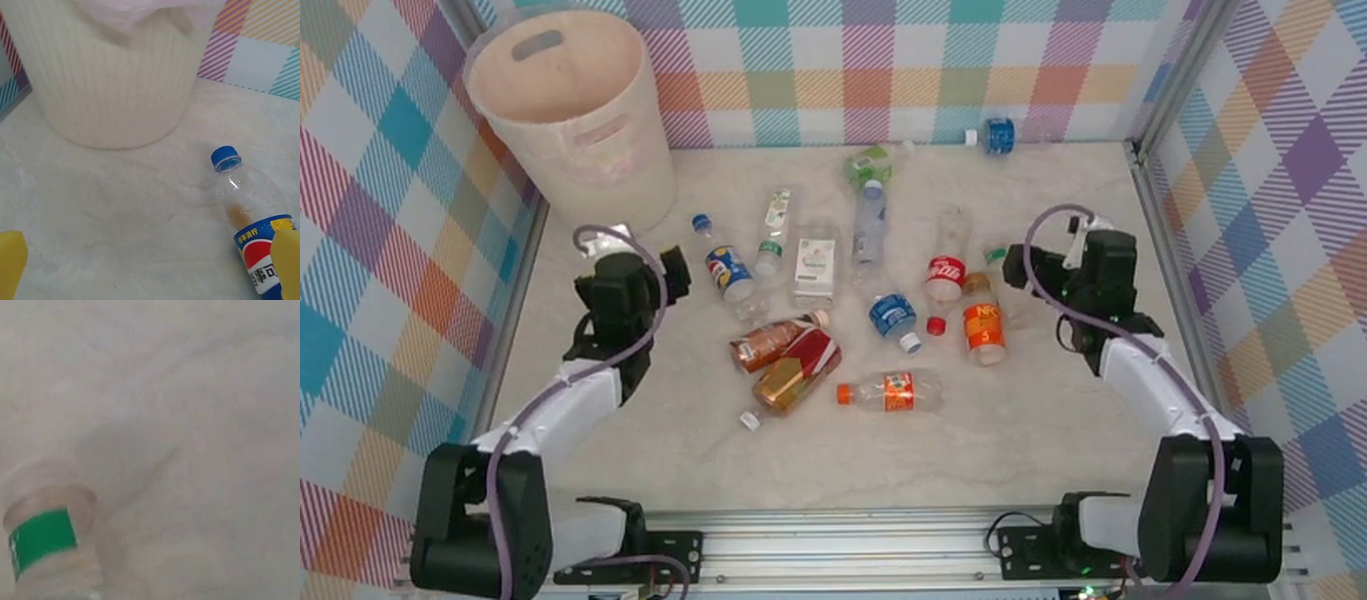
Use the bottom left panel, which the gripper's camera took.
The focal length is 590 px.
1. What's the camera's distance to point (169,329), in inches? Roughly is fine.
13 in.
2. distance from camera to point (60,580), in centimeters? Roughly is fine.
21 cm.
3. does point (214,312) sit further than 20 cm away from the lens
Yes.
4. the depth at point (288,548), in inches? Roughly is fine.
10 in.
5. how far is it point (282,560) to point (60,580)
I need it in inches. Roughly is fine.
4 in.
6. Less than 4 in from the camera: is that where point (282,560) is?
No.
